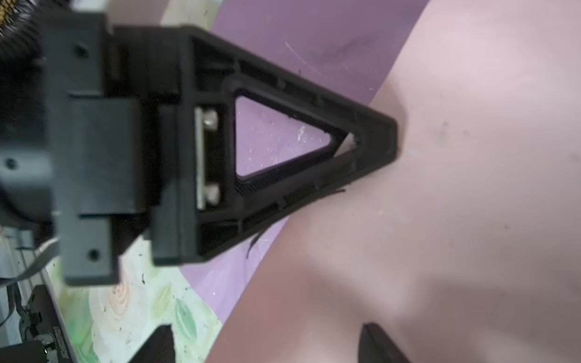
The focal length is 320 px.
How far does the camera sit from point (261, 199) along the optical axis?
101 mm

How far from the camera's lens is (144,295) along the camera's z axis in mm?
294

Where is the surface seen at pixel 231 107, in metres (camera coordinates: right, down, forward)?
(-0.018, -0.021, 0.093)

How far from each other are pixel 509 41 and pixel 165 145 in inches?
3.78

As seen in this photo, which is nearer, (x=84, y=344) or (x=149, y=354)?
(x=149, y=354)

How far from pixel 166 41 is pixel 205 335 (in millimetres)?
225

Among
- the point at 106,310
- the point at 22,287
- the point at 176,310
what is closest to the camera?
the point at 176,310

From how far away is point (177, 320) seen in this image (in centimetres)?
26.7

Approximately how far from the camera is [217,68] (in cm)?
8.9

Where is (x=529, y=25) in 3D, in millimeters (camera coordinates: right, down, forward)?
(60, -37, 82)

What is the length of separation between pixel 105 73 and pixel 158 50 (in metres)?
0.017

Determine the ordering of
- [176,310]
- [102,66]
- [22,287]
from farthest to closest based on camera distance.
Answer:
[22,287], [176,310], [102,66]

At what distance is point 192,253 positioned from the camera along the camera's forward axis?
0.089 meters

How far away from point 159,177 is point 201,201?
0.52 inches

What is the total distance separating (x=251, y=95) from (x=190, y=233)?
0.142ft

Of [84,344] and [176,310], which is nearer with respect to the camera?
[176,310]

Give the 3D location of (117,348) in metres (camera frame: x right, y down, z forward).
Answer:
(-0.171, 0.152, 0.306)

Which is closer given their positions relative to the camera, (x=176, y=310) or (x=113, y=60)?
(x=113, y=60)

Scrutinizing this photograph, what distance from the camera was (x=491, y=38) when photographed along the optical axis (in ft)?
0.290

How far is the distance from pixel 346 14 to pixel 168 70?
17.4 centimetres

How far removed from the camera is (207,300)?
0.825 ft

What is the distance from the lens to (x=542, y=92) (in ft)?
0.270

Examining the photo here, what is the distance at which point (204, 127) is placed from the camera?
0.296 ft
